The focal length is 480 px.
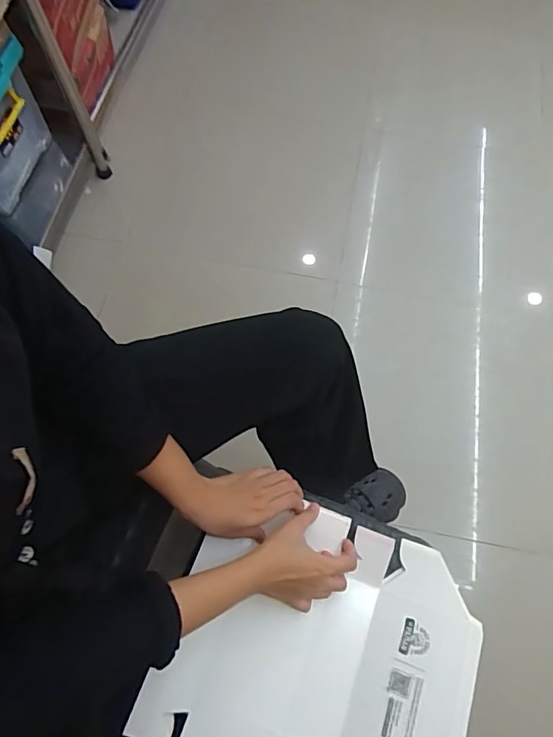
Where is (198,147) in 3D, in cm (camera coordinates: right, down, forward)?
(-26.6, -77.2, 163.2)

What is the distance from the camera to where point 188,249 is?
1475 mm

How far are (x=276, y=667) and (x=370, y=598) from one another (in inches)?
5.32

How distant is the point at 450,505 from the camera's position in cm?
110.6

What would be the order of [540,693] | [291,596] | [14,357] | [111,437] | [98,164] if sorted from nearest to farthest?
[14,357], [111,437], [291,596], [540,693], [98,164]

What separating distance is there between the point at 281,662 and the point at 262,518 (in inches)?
6.84

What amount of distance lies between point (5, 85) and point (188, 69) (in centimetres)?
81.3

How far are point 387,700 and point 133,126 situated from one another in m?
1.65

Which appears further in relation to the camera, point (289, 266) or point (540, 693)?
point (289, 266)

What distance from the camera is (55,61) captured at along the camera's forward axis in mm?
1091

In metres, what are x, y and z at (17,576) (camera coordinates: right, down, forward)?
(-0.208, 0.167, 0.411)

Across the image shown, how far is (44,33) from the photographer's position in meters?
1.02

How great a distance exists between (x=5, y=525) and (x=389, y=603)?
46.4 cm

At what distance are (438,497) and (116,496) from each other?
803 mm

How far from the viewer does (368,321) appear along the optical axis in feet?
4.30

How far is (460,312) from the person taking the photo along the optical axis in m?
1.26

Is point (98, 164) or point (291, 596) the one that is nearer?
point (291, 596)

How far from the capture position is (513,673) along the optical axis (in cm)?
106.5

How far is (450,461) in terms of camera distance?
1.14 metres

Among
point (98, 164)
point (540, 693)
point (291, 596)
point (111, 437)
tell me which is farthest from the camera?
point (98, 164)

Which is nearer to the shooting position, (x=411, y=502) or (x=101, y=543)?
(x=101, y=543)

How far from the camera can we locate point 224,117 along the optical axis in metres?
1.65

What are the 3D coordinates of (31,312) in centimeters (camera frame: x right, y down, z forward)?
(-17.7, -4.2, 35.6)
